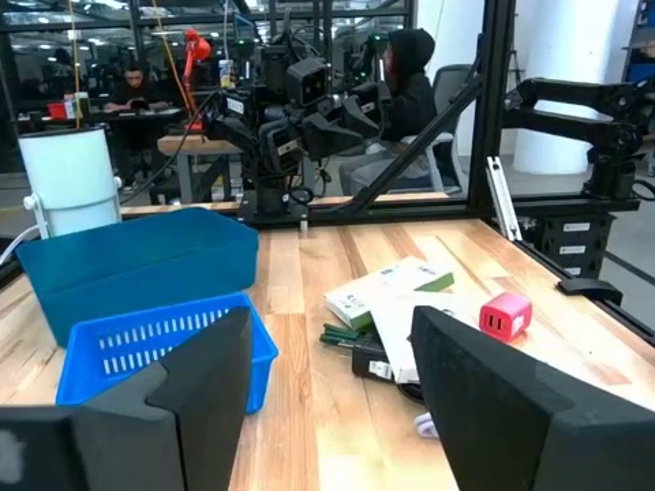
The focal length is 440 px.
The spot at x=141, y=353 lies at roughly 15.3 inches from the camera.
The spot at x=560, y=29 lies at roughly 145.8 inches from the camera.
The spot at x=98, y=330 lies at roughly 14.5 inches from the camera.
